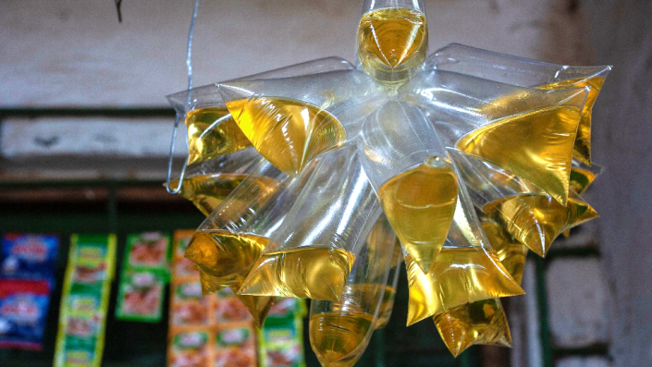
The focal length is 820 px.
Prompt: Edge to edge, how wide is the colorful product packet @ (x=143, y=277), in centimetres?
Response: 8.8 centimetres or so.

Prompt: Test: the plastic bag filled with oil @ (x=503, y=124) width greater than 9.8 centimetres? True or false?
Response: False

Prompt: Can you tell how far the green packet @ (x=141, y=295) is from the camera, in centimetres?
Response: The green packet @ (x=141, y=295) sits about 151.7 centimetres away.

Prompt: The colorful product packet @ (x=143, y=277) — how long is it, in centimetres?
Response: I'd guess 16.8 centimetres.

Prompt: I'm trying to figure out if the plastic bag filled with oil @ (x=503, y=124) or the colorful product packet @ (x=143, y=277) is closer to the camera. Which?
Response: The plastic bag filled with oil, it seems.

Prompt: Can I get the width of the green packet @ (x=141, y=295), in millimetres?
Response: Something like 85 millimetres.

